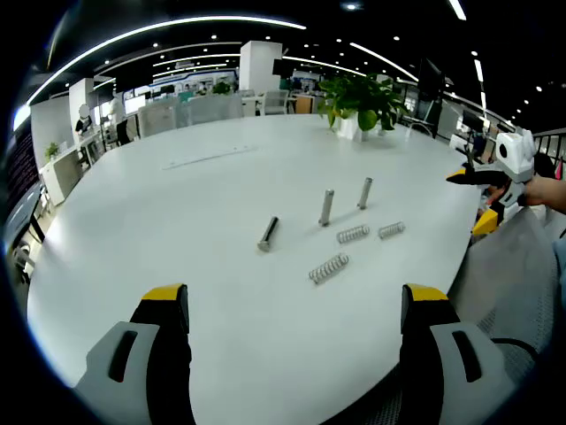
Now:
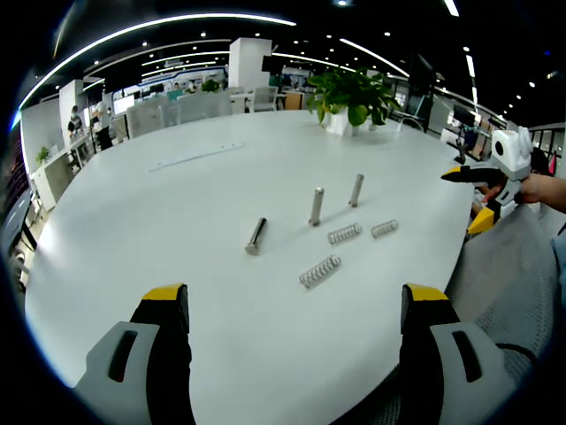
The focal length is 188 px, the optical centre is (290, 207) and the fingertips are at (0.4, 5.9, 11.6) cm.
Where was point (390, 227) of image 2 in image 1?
[397, 228]
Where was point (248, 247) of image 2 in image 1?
[261, 244]
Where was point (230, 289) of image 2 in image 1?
[240, 285]
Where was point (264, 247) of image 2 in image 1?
[276, 245]
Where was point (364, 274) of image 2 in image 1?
[371, 272]
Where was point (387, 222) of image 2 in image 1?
[394, 224]
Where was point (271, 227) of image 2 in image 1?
[283, 226]
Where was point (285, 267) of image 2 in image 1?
[294, 265]
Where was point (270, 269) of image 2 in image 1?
[279, 266]
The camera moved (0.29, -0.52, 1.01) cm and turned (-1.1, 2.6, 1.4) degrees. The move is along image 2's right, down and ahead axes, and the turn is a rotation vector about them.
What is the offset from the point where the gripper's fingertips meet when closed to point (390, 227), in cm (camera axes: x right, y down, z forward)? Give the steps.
In image 1: (397, 228)
Lens distortion: too large to triangulate
Estimated depth ≈ 25.9 cm
Right of the camera ≈ 15.4 cm
Down from the camera ≈ 3.1 cm
Offset = (right, down, depth) - fingertips = (15.4, 3.1, 25.9) - (0.4, 5.9, 11.6) = (15.0, -2.8, 14.3) cm
Between the fingers? no
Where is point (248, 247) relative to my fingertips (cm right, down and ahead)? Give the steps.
In image 1: (261, 244)
Lens distortion: small
With the camera's turn undone = (261, 244) rotated by (1.1, -2.6, -1.4) degrees = (253, 241)
Shift in y = 241 - 247 = -6 px, too small to triangulate
Estimated depth ≈ 21.6 cm
Right of the camera ≈ -4.9 cm
Down from the camera ≈ 4.8 cm
Offset = (right, down, depth) - fingertips = (-4.9, 4.8, 21.6) - (0.4, 5.9, 11.6) = (-5.3, -1.1, 10.0) cm
Between the fingers? no
